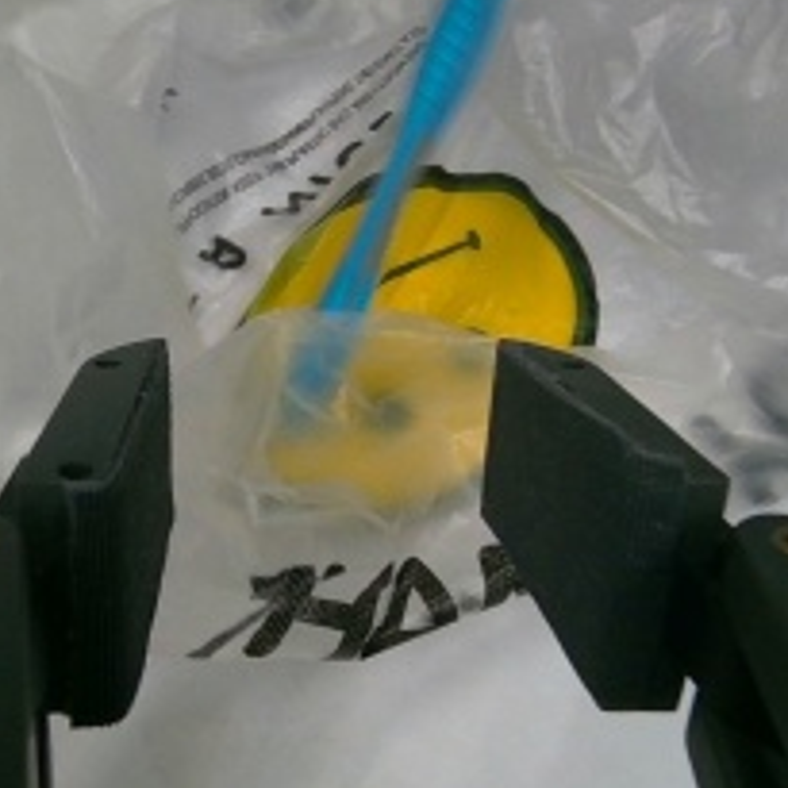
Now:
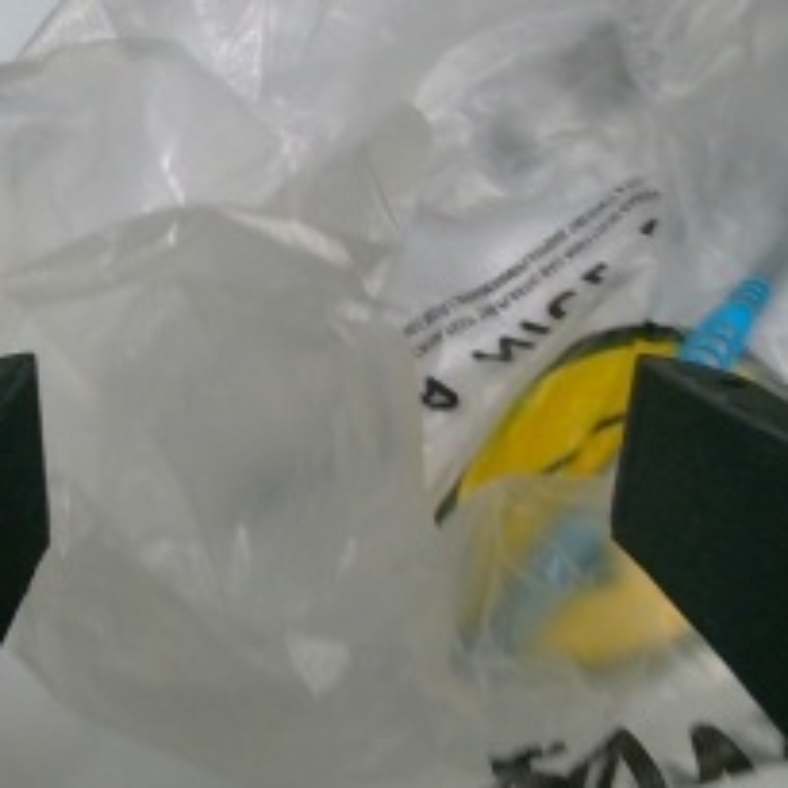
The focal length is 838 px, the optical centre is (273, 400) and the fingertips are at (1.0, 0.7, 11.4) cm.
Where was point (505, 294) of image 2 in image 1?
[293, 149]
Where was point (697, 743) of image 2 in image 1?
[486, 565]
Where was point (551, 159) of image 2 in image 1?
out of view
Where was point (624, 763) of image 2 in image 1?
[415, 590]
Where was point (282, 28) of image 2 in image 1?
out of view
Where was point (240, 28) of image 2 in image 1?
out of view
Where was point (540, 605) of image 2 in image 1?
[322, 435]
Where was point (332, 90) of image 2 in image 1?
out of view
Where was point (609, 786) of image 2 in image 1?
[400, 614]
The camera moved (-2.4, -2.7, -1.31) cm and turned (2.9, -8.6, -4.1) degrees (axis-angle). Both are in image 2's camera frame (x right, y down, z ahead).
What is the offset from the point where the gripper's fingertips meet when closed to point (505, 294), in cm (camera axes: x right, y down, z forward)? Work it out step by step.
Same point in image 1: (293, 149)
Lens distortion: small
Without the rotation = (293, 149) rotated by (-2.9, 8.6, 4.1) degrees = (436, 197)
Parallax in y = 197 - 294 = -97 px
Pixels from centre = 197 - 400 = -203 px
Depth = (focal length × move down - pixels from centre × move ahead) / parallax = (838 × (-2.7) - (-203) × (-1.31)) / (-97) = (-2262.6 - 265.93) / (-97) = -2528.53 / (-97) = 26.1 cm
Right of the camera = (x - centre x) × depth / focal length = (505 - 273) × 26.1 / 838 = 7.2 cm
Down from the camera = (y - centre y) × depth / focal length = (294 - 400) × 26.1 / 838 = -3.3 cm
From the fingertips = (right, down, depth) - fingertips = (7.2, -3.3, 26.1) - (1.0, 0.7, 11.4) = (6.2, -4.0, 14.7) cm
Would closing now pinch that exact spot? no
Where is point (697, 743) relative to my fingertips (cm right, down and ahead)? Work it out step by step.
Same point in image 1: (486, 565)
Lens distortion: small
Without the rotation = (486, 565) rotated by (-2.9, 8.6, 4.1) degrees = (615, 640)
Parallax in y = 640 - 743 = -103 px
Pixels from centre = 640 - 400 = 240 px
Depth = (focal length × move down - pixels from centre × move ahead) / parallax = (838 × (-2.7) - 240 × (-1.31)) / (-103) = (-2262.6 - (-314.4)) / (-103) = -1948.2 / (-103) = 18.9 cm
Right of the camera ≈ 9.7 cm
Down from the camera ≈ 7.8 cm
From the fingertips = (right, down, depth) - fingertips = (9.7, 7.8, 18.9) - (1.0, 0.7, 11.4) = (8.7, 7.1, 7.5) cm
Would closing now pinch that exact spot? no
